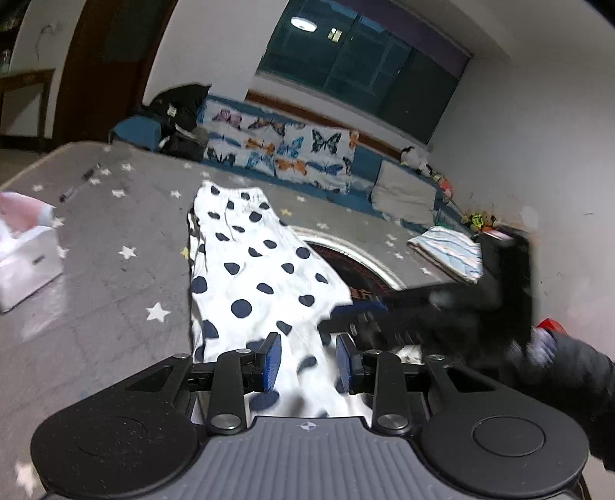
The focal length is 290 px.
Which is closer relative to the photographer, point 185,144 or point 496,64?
point 185,144

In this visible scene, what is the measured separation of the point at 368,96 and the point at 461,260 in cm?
258.6

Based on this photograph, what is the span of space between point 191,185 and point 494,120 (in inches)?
110.33

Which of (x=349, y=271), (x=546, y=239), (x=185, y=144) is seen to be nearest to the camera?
(x=349, y=271)

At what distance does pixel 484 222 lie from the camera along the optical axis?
202.8 cm

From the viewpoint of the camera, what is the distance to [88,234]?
26.9cm

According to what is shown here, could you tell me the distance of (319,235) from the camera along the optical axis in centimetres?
50.8

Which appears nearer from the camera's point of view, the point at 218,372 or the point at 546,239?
the point at 218,372

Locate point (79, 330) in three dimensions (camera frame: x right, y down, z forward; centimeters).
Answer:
(-19.7, 5.1, 18.1)

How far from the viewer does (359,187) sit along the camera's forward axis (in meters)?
2.15

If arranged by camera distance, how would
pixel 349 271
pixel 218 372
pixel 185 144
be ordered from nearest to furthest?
1. pixel 218 372
2. pixel 349 271
3. pixel 185 144

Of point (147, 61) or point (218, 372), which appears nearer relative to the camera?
point (218, 372)

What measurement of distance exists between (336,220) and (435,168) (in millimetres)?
2725

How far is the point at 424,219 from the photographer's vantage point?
7.149 ft

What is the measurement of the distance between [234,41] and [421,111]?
213.9 centimetres

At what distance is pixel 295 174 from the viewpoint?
1.81 meters

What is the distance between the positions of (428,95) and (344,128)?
4.022 feet

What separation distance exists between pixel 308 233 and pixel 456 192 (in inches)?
98.77

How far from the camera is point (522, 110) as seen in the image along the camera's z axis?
170.7 centimetres

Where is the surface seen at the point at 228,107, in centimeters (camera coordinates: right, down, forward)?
(-55.2, -109.3, 163.6)

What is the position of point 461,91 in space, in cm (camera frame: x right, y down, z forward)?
(169.7, -201.4, 243.2)

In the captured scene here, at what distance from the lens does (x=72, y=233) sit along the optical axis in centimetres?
25.6

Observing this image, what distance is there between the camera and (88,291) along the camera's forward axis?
0.704 ft
